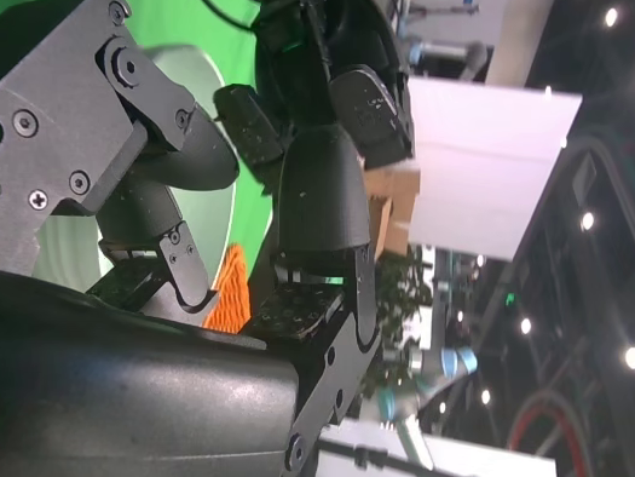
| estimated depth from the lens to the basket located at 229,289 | 0.51 meters |
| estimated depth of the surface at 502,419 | 5.11 meters |
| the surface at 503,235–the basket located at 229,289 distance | 2.65 meters |
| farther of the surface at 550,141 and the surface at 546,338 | the surface at 546,338 |
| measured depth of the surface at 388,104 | 0.24 meters |
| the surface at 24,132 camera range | 0.09 meters |
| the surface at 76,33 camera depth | 0.11 meters |
